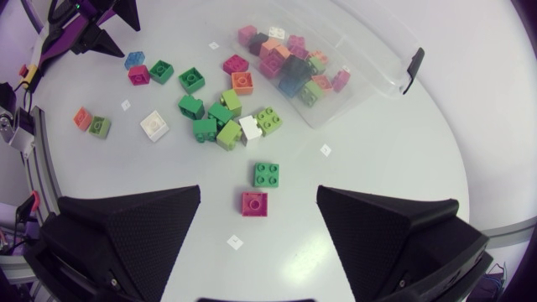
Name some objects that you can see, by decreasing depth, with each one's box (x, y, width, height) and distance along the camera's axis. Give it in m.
magenta toy brick: [222, 55, 27, 20]; 0.300 m
magenta toy brick: [259, 54, 25, 25]; 0.281 m
blue translucent toy brick: [124, 51, 21, 19]; 0.276 m
green toy brick: [179, 67, 26, 27]; 0.275 m
green toy brick: [255, 107, 28, 30]; 0.274 m
green toy brick: [149, 60, 25, 24]; 0.274 m
magenta toy brick: [238, 25, 19, 22]; 0.266 m
magenta toy brick: [128, 65, 22, 21]; 0.263 m
lime green toy brick: [220, 89, 22, 28]; 0.263 m
green toy brick: [208, 102, 25, 29]; 0.254 m
white toy brick: [239, 115, 24, 32]; 0.252 m
green toy brick: [178, 95, 27, 25]; 0.250 m
green toy brick: [253, 163, 26, 24]; 0.248 m
green toy brick: [216, 120, 26, 31]; 0.247 m
green toy brick: [300, 81, 24, 26]; 0.245 m
white toy brick: [140, 111, 29, 32]; 0.244 m
green toy brick: [193, 119, 24, 24]; 0.242 m
magenta toy brick: [242, 192, 26, 25]; 0.239 m
green toy brick: [89, 116, 22, 23]; 0.227 m
magenta toy brick: [331, 70, 20, 22]; 0.179 m

